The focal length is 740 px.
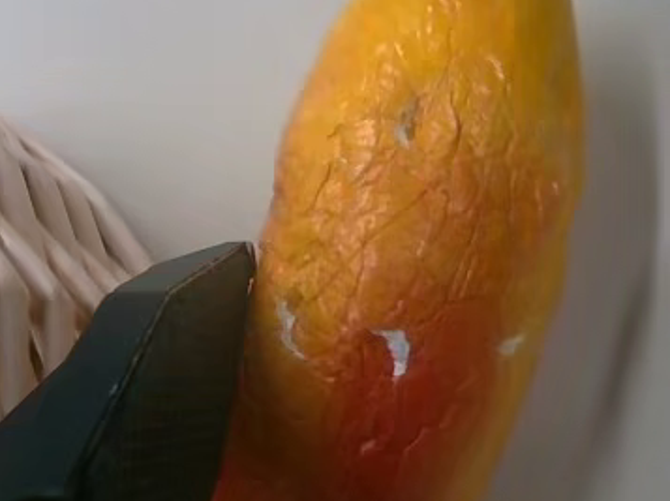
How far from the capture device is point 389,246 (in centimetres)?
8.5

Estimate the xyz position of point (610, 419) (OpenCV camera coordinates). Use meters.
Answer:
(0.046, 0.028, 0.119)

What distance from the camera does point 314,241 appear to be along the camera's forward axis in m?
0.089

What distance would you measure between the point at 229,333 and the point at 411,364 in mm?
21

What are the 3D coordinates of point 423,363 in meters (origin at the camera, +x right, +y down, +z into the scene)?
(0.010, 0.013, 0.084)

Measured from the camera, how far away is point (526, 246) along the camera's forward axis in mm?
86

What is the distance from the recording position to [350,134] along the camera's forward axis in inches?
3.47

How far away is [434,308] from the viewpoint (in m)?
0.084

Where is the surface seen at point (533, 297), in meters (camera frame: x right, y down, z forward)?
(0.024, 0.006, 0.088)

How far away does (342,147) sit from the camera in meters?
0.089

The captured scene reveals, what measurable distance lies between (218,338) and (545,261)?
0.129 feet

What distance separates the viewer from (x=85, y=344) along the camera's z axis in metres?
0.072

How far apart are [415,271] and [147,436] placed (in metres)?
0.033

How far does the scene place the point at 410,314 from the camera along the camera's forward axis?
0.274ft

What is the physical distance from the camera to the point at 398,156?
0.086 m

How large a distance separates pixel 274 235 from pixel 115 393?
0.033 meters

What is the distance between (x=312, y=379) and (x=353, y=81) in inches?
1.42

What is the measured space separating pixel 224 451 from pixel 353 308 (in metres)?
0.021
